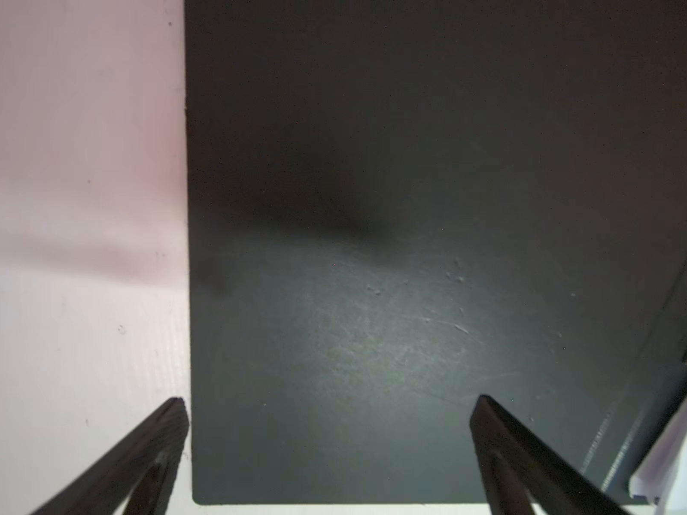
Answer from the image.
Between the spot at (41, 301) and the spot at (97, 55), the one more in the foreground is the spot at (97, 55).
From the lens, the spot at (108, 247) is about 11 centimetres away.
The distance from the camera to the spot at (321, 142) comes out to 11 centimetres.
The straight-line distance between the spot at (97, 55) and the spot at (108, 247) is 7 centimetres.
Relative to the camera, the spot at (71, 458) sits at a depth of 14 centimetres.
The spot at (298, 196) has a depth from the camera of 12 centimetres.
From the viewpoint of this photo, the spot at (137, 499) is 8 centimetres away.
